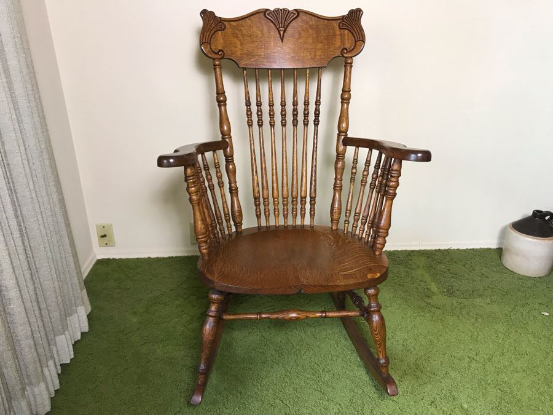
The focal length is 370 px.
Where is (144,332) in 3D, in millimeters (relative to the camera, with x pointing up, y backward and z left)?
(-477, -1424, 506)

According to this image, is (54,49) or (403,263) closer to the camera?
(54,49)

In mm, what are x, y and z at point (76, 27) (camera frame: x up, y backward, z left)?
(758, -1572, 844)

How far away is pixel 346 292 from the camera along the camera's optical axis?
1.49 meters

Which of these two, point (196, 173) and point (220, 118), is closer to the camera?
point (196, 173)

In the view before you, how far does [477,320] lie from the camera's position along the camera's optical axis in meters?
1.48

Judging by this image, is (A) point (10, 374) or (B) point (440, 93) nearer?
(A) point (10, 374)

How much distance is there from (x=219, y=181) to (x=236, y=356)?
620 mm

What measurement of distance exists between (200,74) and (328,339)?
4.04 feet

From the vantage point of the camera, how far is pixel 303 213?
1438mm

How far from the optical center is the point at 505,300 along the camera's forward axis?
1603mm

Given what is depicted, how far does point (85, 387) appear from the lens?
1188 mm

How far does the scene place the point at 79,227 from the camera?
1.76 meters

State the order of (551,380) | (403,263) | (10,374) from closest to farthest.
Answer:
(10,374) < (551,380) < (403,263)

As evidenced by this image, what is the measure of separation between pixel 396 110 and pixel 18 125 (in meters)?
1.49

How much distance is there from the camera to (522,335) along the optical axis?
1404mm

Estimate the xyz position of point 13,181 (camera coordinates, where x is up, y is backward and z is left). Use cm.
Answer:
(7, -105, 74)

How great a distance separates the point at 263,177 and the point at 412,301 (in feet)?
2.77

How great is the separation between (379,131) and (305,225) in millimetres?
701

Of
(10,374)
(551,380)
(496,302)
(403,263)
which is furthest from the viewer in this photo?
(403,263)

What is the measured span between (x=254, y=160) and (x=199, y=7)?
0.73 meters

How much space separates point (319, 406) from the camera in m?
1.13

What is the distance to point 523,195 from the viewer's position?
6.37 ft
